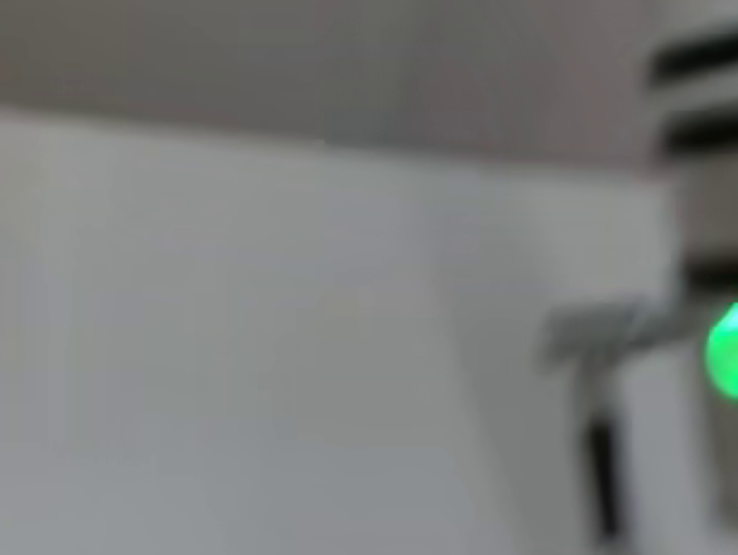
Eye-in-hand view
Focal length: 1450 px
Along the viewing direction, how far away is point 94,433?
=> 19.2 inches
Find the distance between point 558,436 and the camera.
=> 20.8 inches
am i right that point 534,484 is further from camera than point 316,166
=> No
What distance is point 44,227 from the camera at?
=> 22.5 inches
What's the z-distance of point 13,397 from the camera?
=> 19.4 inches
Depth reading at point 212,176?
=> 24.5 inches
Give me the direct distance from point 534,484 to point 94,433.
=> 5.9 inches
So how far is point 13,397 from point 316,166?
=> 7.8 inches
